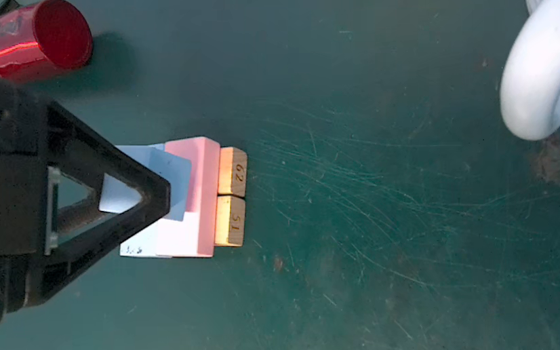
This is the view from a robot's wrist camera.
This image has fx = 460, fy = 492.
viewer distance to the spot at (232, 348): 0.247 meters.
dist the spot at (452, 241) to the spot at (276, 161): 0.103 meters.
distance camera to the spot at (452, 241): 0.200 meters.
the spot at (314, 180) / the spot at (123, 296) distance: 0.151 meters.
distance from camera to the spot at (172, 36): 0.322 meters.
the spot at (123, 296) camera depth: 0.298 meters.
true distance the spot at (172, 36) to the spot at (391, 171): 0.184 meters.
